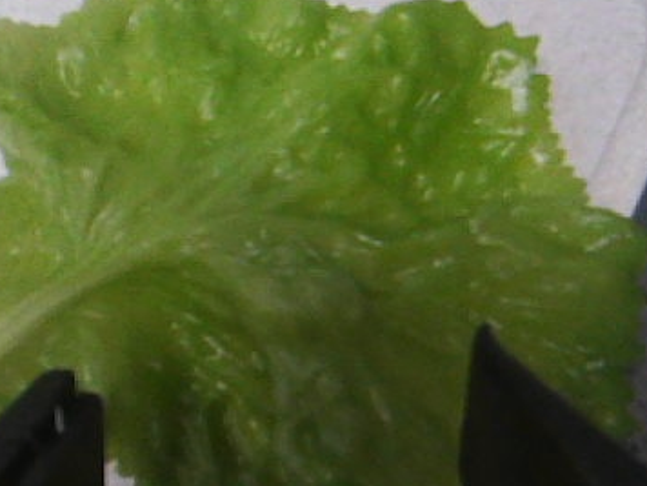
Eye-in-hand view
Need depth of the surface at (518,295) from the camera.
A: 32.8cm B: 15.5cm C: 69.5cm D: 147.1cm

B

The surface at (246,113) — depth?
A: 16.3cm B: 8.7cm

A

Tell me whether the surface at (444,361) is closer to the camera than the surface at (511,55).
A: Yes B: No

A

